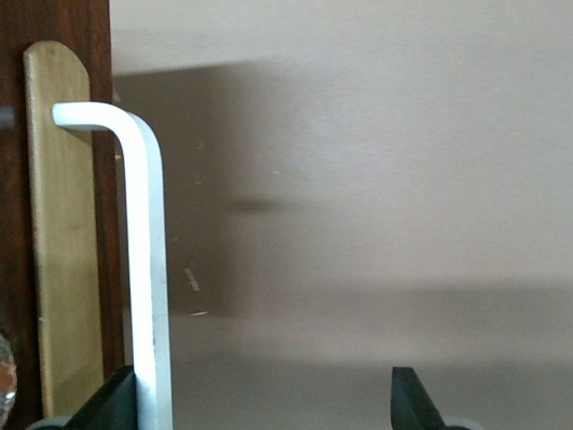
1. Which is at a greater distance from the camera, the white handle located at (147,279) or the spot at pixel (274,260)?
spot at pixel (274,260)
2. is the spot at pixel (283,222) more distant from the lens than the spot at pixel (36,289)
yes
3. i need the depth for the spot at pixel (286,51)
Report lengths in millimetres. A rough figure will do. Digits only.
271
4. Give me the depth of the spot at pixel (533,241). Report lengths in millimetres. A rough figure will do. Digits only.
246
5. Roughly how far is the spot at pixel (286,51) from the spot at pixel (274,260) in the actual scene in millimetres? A rough figure will do. Digits only.
137
6. Which is closer: the spot at pixel (230,429), the spot at pixel (123,266)?
spot at pixel (123,266)
7. Calculate the distance from the white handle located at (147,279) to the spot at pixel (283,222). Report lengths in millimetres. A rough figure will do. Digits only.
153
